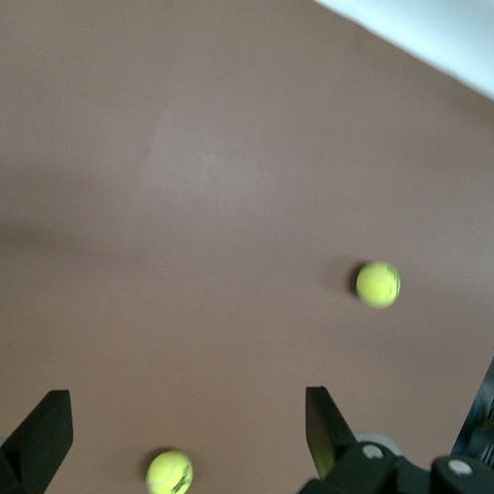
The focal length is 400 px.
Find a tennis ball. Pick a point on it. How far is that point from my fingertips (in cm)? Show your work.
Where the fingertips would meet: at (189, 393), depth ≈ 16.4 cm
Tennis ball: at (170, 468), depth ≈ 60.6 cm
Ahead = object depth - fingertip depth = 60.6 - 16.4 = 44.2 cm
Right of the fingertips ≈ -5.8 cm
Down from the fingertips ≈ 27.7 cm
Total distance = √(ahead² + right² + down²) = √(44.2² + (-5.8)² + 27.7²) = 52.5 cm
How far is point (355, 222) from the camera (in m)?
0.645
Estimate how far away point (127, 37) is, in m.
0.510
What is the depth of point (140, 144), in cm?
54.1
